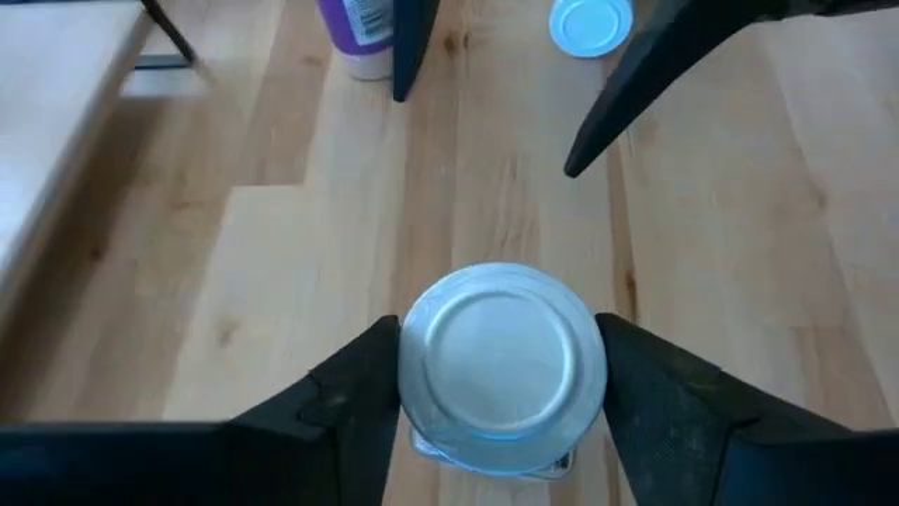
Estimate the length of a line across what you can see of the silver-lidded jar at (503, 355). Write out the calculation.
Actual span ~ 4.4 cm
Endpoints: (495, 473), (510, 264)
Span in the image = sqrt((510 - 495)**2 + (473 - 264)**2) = 210 px
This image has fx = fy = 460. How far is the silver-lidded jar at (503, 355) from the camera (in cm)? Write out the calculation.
Distance = focal length * actual span / span in the image = 460 * 4.4 / 210 = 9.6 cm
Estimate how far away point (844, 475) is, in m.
0.044
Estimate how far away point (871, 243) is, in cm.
20.9
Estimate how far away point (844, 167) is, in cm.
22.6
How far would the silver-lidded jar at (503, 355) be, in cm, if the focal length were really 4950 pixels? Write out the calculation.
Distance = focal length * actual span / span in the image = 4950 * 4.4 / 210 = 103.7 cm
